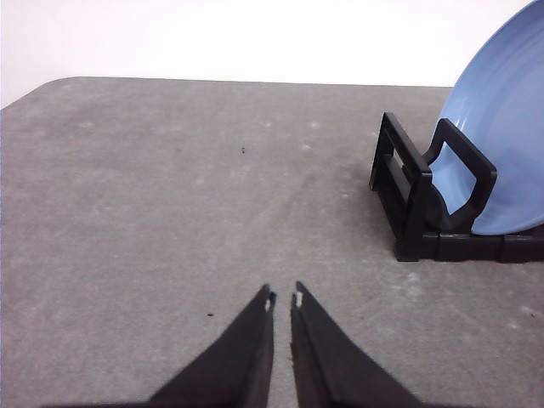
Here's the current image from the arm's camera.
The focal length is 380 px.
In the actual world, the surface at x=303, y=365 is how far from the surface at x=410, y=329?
18.4 centimetres
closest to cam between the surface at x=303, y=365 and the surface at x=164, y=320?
The surface at x=303, y=365
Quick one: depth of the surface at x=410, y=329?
25.3 centimetres
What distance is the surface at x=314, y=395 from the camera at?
8.0 centimetres
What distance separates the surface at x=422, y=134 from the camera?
52.8 centimetres
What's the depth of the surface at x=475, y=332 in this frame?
25.3 centimetres
